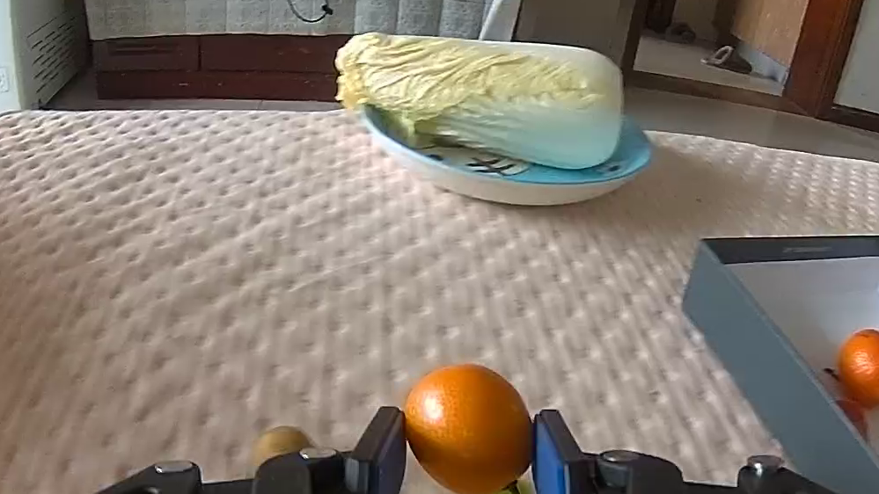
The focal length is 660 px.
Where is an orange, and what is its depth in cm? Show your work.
Pixel: (464, 420)
Endpoints: (431, 372), (506, 485)
Span in pixels = √((506 − 431)² + (485 − 372)²) = 136 px
Actual span ≈ 3.1 cm
Distance = focal length × actual span / span in pixels = 660 × 3.1 / 136 = 15.0 cm
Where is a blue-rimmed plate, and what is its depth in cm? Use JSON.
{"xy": [503, 182], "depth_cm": 37.2}
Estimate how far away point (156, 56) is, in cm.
157.2
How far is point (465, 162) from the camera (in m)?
0.45
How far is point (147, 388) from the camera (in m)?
0.24
